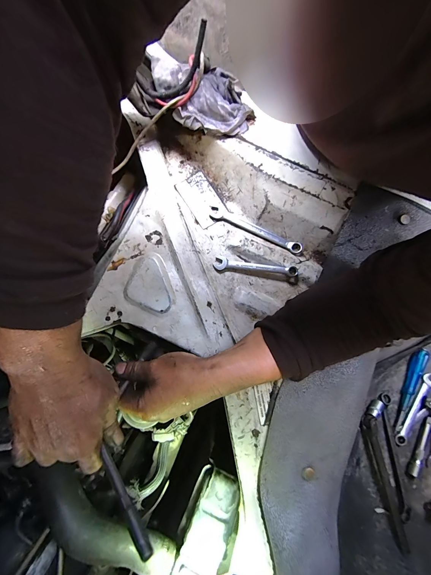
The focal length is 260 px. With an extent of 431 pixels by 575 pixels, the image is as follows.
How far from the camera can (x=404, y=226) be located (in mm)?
389

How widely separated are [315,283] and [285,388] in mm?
164

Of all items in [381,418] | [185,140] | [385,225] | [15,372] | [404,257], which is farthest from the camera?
[381,418]

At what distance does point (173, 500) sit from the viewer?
0.584 m

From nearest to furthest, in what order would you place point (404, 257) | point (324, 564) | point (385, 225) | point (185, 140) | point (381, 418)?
point (404, 257) < point (324, 564) < point (385, 225) < point (185, 140) < point (381, 418)

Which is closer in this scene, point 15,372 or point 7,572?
point 15,372

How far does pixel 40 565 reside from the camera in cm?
33.0

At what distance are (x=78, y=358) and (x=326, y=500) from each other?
353 mm

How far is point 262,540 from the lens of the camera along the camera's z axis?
12.05 inches

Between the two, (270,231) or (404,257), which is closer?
(404,257)

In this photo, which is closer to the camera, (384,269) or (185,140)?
(384,269)

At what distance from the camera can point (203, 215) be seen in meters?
0.423

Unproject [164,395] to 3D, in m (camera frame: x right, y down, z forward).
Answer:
(-0.059, 0.124, 0.298)

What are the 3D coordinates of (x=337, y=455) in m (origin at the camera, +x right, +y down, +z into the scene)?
(0.163, 0.224, 0.348)

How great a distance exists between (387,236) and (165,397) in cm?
38.5

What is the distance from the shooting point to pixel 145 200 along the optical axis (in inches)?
16.50

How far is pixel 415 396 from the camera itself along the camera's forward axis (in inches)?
22.05

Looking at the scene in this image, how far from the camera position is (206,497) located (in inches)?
14.49

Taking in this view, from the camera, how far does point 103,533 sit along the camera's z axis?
33.1 centimetres

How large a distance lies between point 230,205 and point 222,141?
96 mm

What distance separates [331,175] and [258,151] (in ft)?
0.384

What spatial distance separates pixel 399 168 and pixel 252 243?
0.682 feet

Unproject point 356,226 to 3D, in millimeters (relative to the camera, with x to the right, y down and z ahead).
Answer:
(211, -91, 391)
